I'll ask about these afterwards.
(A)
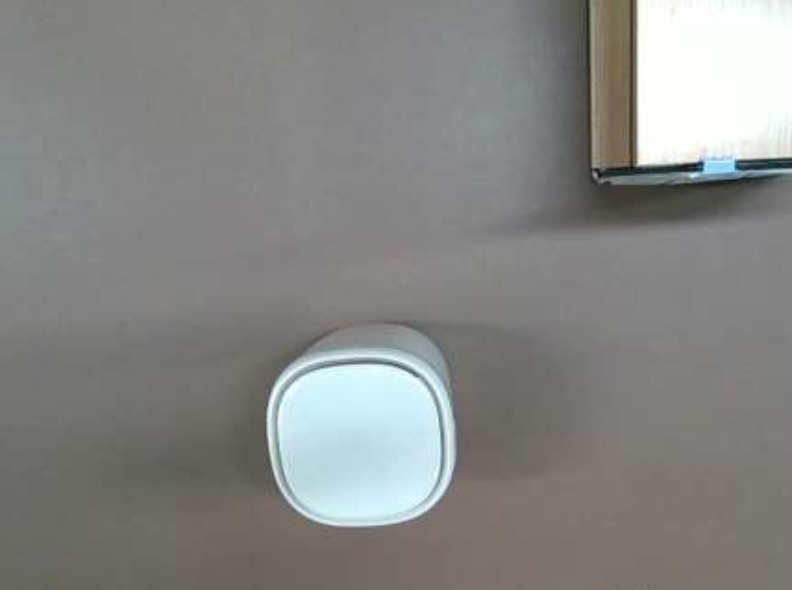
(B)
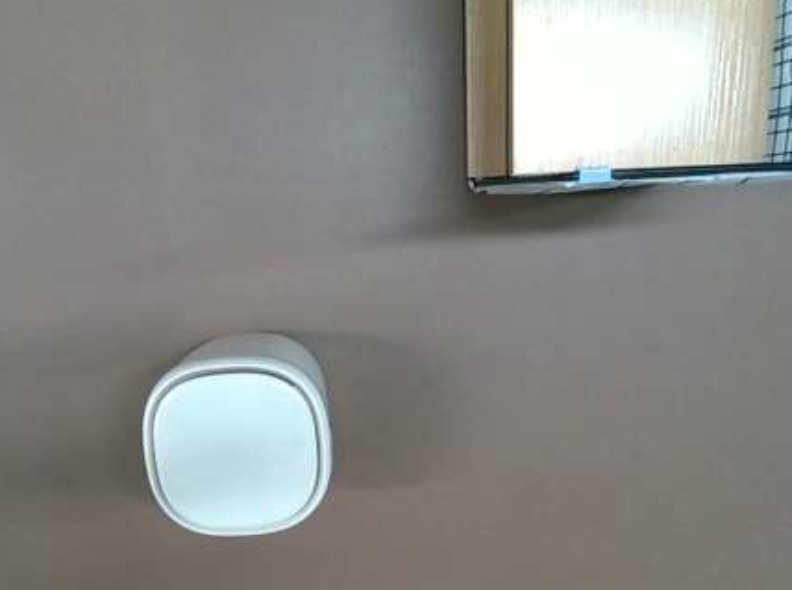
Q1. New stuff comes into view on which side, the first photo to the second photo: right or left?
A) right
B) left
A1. A)

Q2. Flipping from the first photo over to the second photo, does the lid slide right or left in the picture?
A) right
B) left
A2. B)

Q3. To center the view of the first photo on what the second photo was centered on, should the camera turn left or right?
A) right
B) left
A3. A)

